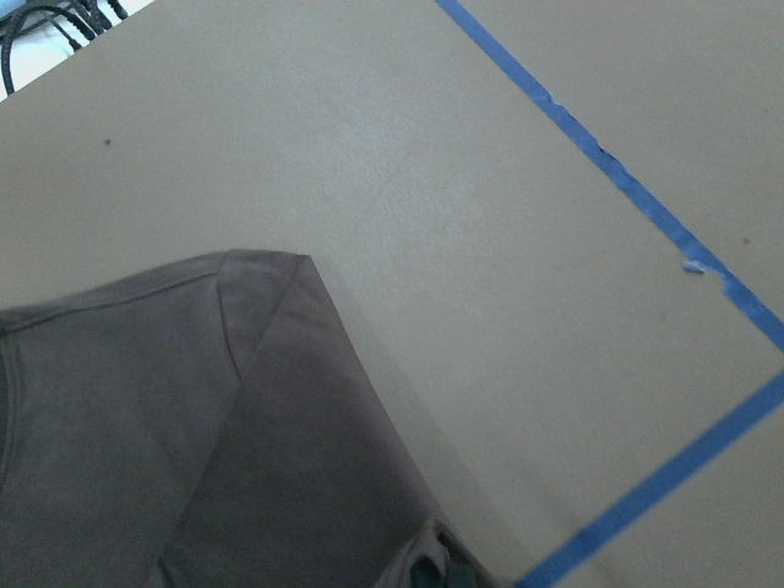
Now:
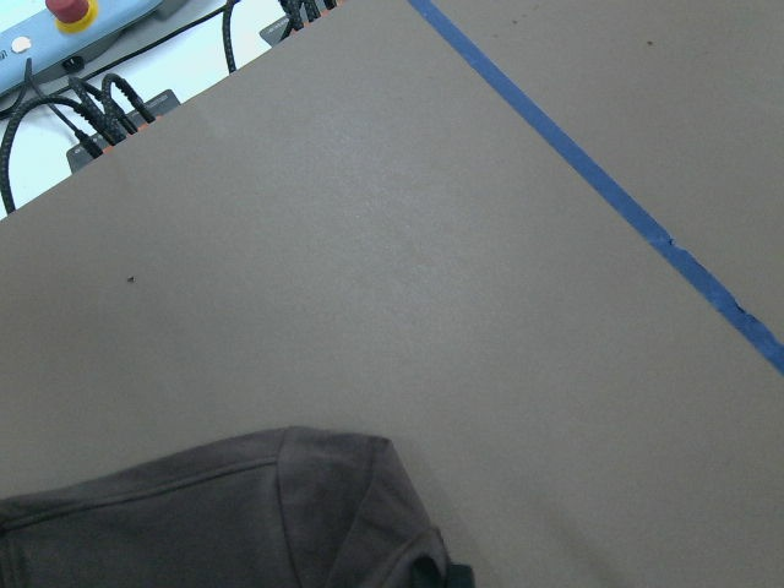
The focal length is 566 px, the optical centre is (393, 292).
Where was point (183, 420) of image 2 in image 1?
[146, 247]
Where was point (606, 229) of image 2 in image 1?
[499, 91]
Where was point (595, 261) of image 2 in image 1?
[487, 116]
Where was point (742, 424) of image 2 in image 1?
[593, 236]
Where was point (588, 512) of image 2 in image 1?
[462, 304]
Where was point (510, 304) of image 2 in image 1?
[414, 151]
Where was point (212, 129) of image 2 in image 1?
[177, 21]
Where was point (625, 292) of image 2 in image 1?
[509, 139]
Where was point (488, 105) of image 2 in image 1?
out of view
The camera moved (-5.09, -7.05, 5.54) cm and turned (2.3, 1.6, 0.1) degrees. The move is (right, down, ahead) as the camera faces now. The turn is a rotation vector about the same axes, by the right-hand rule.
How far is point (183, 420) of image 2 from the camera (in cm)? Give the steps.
Match in image 1: (146, 247)
Lens distortion: small
With the camera's turn undone = (146, 247) rotated by (-2.3, -1.6, -0.1) degrees = (128, 270)
Shift in y = 270 - 420 = -150 px
Pixels from centre = 270 - 292 = -22 px
Depth = (focal length · move down - pixels from centre · move ahead) / shift = (566 · (-7.05) - (-22) · 5.54) / (-150) = (-3990.3 - (-121.88)) / (-150) = -3868.42 / (-150) = 25.8 cm
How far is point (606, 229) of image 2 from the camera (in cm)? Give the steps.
Match in image 1: (499, 91)
Lens distortion: small
With the camera's turn undone = (499, 91) rotated by (-2.3, -1.6, -0.1) degrees = (481, 117)
Shift in x = 481 - 606 = -125 px
Pixels from centre = 481 - 393 = 88 px
Depth = (focal length · move right - pixels from centre · move ahead) / shift = (566 · (-5.09) - 88 · 5.54) / (-125) = (-2880.94 - 487.52) / (-125) = -3368.46 / (-125) = 26.9 cm
